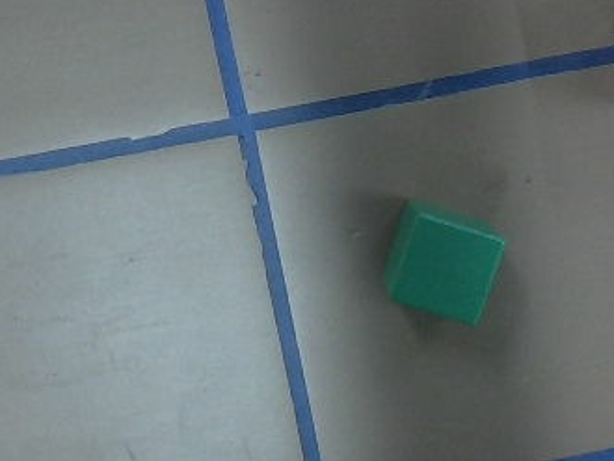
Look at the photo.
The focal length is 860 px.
Report the depth value at the spot at x=4, y=361. A rough figure will do. Don't use digits. Five hundred ten millimetres
Depth of the spot at x=382, y=203 from the viewer? A rough figure will do. Don't use digits. Four hundred ninety-two millimetres
Tell me the distance from the camera to the spot at x=564, y=26. A rough figure will do. Don't use digits. Four hundred seventy-two millimetres
The spot at x=244, y=257 is how far from the camera? A rough figure will do. Don't use digits. Four hundred ninety-eight millimetres
